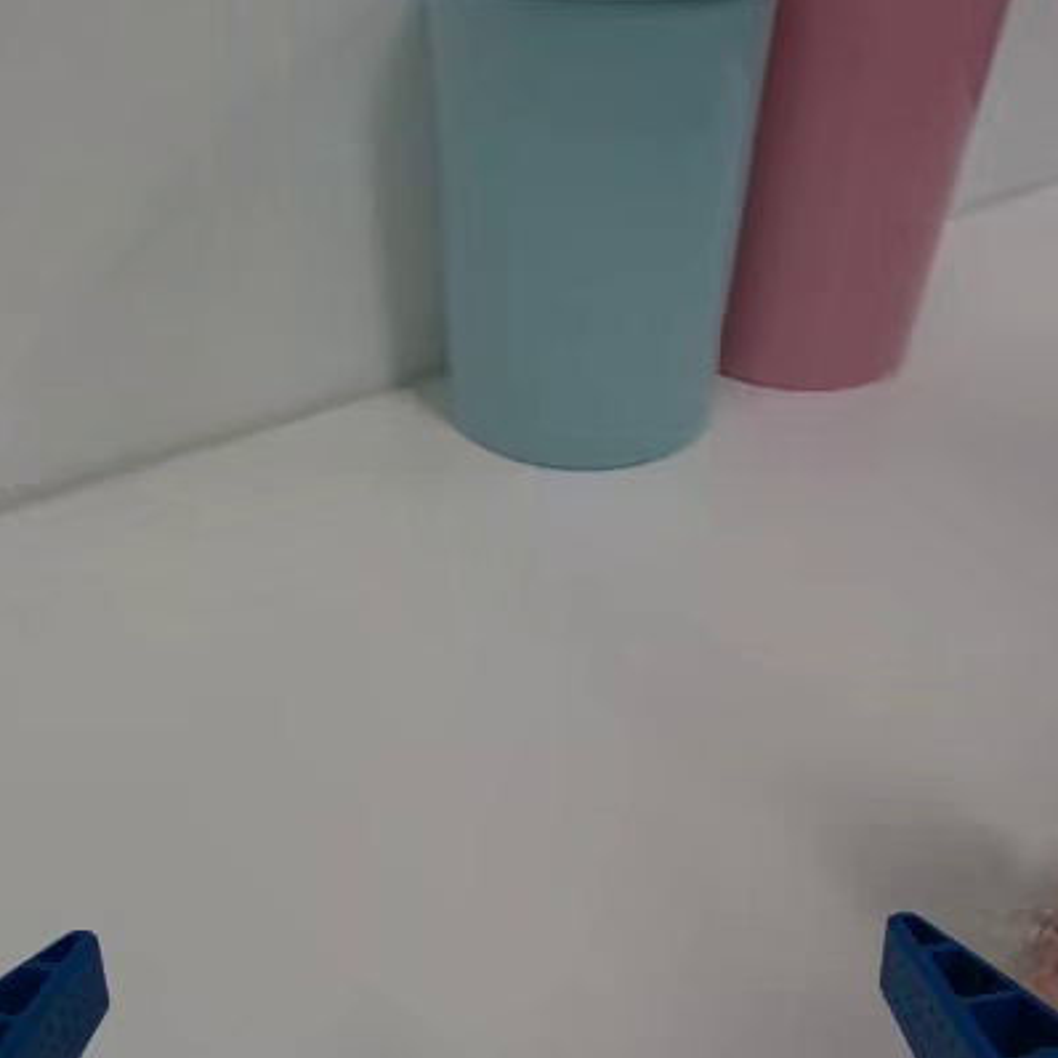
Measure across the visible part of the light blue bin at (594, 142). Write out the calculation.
Actual size ~ 14.3 cm
Opposite edges: (442, 200), (740, 200)
Size in pixels = 740 - 442 = 298 px
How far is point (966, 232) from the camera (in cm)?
81.0
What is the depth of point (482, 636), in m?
0.447
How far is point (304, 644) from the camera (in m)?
0.444
